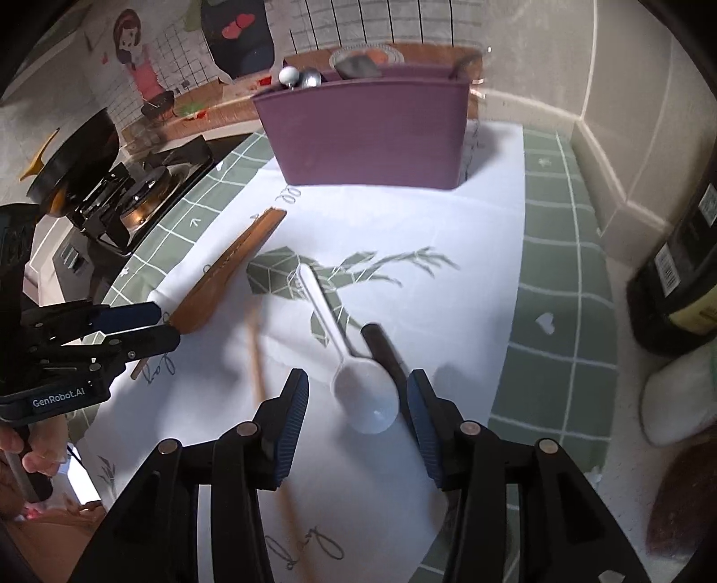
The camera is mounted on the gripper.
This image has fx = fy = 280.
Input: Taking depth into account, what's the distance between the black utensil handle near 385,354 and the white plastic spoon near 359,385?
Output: 0.025 meters.
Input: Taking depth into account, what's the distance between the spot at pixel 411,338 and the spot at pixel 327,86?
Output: 0.195 meters.
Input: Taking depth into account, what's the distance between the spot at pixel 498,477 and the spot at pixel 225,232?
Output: 0.285 meters.
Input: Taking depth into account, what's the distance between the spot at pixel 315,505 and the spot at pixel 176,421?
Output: 0.117 meters.
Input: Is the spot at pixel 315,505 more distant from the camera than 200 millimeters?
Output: No.
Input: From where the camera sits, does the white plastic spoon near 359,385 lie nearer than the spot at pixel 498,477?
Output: No.
